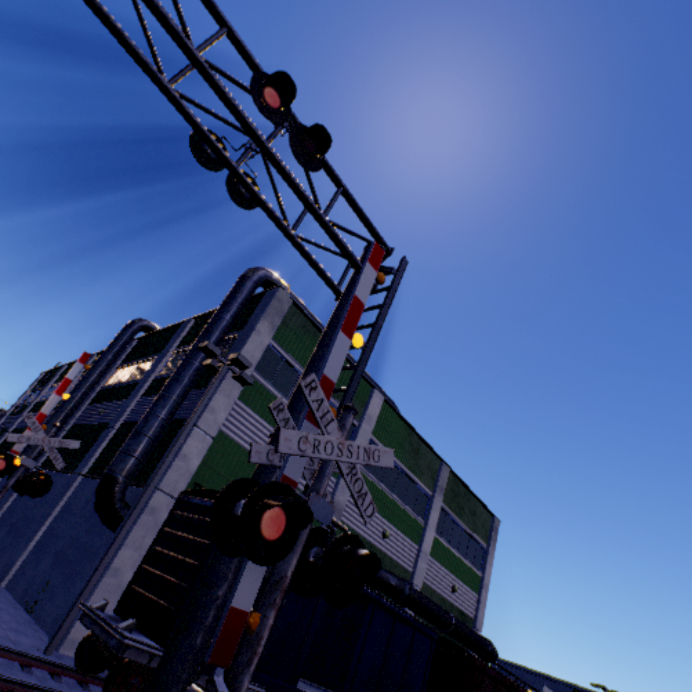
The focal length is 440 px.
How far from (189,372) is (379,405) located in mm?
10948

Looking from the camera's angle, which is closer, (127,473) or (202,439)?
(127,473)

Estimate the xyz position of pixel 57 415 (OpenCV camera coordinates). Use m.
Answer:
(-17.01, 4.10, 25.29)

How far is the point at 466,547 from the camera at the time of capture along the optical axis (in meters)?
29.7

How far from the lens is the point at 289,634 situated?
477 inches

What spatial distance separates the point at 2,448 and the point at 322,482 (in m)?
41.8

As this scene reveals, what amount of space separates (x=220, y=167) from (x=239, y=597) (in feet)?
20.5

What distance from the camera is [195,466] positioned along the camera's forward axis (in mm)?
15936

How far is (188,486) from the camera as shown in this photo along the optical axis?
15842mm

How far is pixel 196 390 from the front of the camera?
18.7 meters

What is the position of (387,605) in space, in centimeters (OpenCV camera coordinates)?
(139, 886, 1503)

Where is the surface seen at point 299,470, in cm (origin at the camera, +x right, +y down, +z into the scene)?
(-52, 136, 479)

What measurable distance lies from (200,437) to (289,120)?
12.5 metres

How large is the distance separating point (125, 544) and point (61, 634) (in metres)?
2.72

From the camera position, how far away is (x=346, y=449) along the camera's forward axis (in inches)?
204

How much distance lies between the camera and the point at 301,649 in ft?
40.4

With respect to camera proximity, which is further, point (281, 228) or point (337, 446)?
point (281, 228)

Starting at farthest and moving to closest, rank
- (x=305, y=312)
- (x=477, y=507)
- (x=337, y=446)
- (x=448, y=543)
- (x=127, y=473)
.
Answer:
(x=477, y=507) → (x=448, y=543) → (x=305, y=312) → (x=127, y=473) → (x=337, y=446)

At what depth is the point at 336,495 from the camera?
21.0 meters

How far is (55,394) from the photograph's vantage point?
44.7 feet

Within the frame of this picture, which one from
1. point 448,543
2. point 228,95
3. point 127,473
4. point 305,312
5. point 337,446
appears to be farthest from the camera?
point 448,543

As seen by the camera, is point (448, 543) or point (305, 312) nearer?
point (305, 312)

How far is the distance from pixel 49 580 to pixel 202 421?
24.6ft
